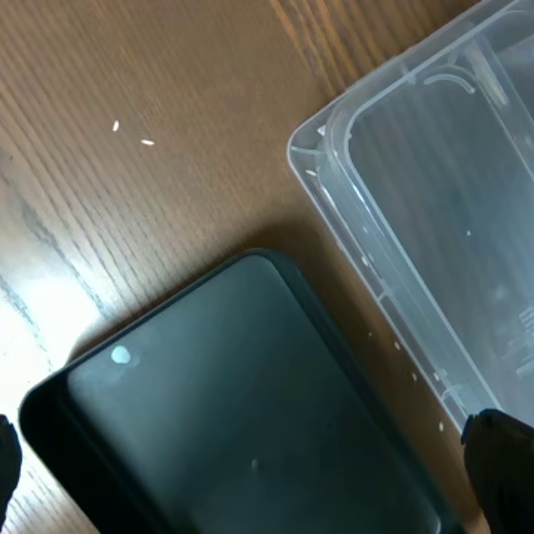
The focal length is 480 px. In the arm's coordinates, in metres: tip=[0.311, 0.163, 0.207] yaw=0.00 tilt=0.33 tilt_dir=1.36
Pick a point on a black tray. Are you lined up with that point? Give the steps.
Black tray: at (221, 401)
Spot straight below the gripper: (212, 275)
Offset right in the image: about 0.007 m
Offset up in the image: about -0.086 m
Image right, in the arm's axes = (cos(yaw), sin(yaw)) = (cos(0.00), sin(0.00)) = (1.000, 0.000)
Image up, in the arm's axes = (-sin(yaw), cos(yaw)) = (0.000, 1.000)
Move = offset right * image right + offset up * image up = 0.007 * (1.000, 0.000) + (-0.086) * (0.000, 1.000) = (0.007, -0.086) m
Goal = tip + move = (0.311, 0.163) + (0.007, -0.086) = (0.318, 0.077) m
Length of the move = sqrt(0.007^2 + (-0.086)^2) = 0.086 m
Lined up (within 0.02 m)? 0.086 >= 0.02, so no
